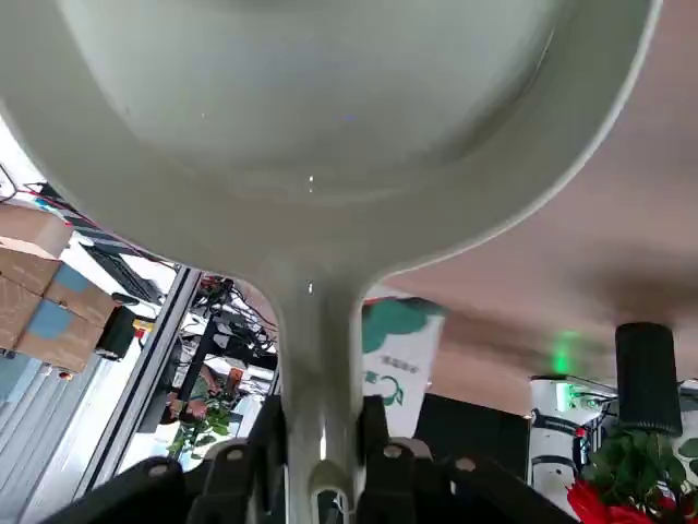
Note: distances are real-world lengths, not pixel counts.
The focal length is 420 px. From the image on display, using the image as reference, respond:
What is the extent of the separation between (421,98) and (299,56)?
5.7 centimetres

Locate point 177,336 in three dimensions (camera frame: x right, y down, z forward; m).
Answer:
(-0.346, 0.145, 0.841)

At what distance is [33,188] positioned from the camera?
0.93 meters

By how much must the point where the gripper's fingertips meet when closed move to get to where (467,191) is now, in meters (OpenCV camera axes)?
(0.058, -0.085, 0.022)

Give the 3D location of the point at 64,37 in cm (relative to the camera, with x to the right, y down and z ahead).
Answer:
(-11.2, -8.9, 16.5)

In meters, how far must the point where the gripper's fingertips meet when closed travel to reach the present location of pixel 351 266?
0.05

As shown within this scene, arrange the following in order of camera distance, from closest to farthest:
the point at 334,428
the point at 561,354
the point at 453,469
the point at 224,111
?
the point at 453,469 → the point at 334,428 → the point at 224,111 → the point at 561,354

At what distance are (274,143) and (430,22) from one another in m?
0.08

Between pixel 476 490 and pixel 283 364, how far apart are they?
75mm

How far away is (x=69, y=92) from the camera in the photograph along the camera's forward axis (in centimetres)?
16.3

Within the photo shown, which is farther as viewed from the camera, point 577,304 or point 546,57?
point 577,304

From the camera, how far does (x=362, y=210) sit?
190 millimetres

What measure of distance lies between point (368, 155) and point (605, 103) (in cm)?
9.5

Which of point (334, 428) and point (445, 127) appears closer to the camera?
point (334, 428)

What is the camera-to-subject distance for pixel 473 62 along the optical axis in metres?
0.18

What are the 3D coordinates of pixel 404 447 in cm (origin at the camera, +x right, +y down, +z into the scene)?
(1.4, 4.8, 10.9)

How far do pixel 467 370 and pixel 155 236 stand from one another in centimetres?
141.5

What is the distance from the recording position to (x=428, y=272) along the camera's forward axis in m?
0.85

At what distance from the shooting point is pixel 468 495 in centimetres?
9.3

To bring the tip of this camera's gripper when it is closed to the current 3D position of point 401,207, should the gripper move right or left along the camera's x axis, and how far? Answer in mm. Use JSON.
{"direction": "right", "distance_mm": 31}

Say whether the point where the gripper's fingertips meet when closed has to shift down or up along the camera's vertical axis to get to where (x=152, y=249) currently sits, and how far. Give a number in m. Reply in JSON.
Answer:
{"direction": "up", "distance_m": 0.060}

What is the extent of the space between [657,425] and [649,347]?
13.7 cm

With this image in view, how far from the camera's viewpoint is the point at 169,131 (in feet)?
0.62

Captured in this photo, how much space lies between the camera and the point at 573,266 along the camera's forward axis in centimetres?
70.2

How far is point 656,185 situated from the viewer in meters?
0.50

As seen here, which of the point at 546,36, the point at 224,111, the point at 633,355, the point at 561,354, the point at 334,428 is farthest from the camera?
the point at 561,354

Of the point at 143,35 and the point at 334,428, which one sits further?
the point at 143,35
